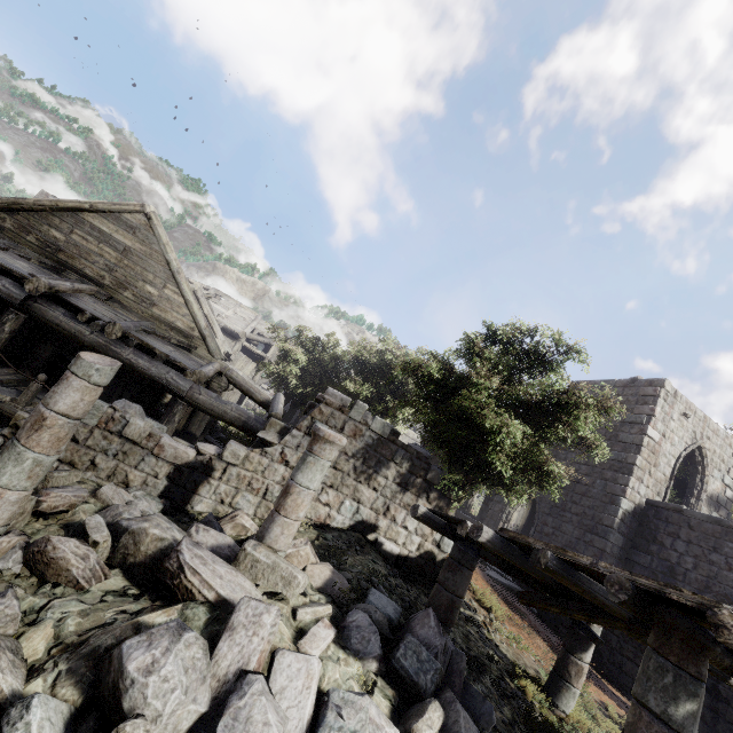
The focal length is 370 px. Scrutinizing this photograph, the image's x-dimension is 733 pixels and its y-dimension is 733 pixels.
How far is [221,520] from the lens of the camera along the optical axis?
708 centimetres

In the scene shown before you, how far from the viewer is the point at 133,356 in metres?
9.34

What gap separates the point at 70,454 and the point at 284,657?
574cm

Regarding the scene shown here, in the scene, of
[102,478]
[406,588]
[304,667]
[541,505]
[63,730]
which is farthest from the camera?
[541,505]

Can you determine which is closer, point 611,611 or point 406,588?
point 611,611

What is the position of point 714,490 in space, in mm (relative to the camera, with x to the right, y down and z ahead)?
(14264, 5099, 15039)

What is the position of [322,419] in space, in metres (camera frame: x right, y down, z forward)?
(-1.05, 1.26, 8.70)

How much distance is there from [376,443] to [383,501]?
1428mm

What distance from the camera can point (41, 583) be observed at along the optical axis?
4453 mm

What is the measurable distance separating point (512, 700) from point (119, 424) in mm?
9222

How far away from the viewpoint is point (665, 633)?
3.76m

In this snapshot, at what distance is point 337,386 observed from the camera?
23953mm

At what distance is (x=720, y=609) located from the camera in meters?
3.25

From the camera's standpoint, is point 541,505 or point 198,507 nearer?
point 198,507

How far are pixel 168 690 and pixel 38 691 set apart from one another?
4.02ft

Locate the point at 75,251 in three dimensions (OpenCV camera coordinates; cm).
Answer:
(-890, -351, 1119)

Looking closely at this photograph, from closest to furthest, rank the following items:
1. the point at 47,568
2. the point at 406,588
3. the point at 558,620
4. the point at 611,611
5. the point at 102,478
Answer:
the point at 47,568
the point at 611,611
the point at 102,478
the point at 406,588
the point at 558,620

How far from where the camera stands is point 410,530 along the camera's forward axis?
931 centimetres

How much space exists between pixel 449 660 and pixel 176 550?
431 cm

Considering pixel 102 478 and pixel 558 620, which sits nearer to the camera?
pixel 102 478

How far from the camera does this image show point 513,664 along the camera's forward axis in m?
7.86

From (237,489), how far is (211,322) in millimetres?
14962

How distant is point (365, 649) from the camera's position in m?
4.85
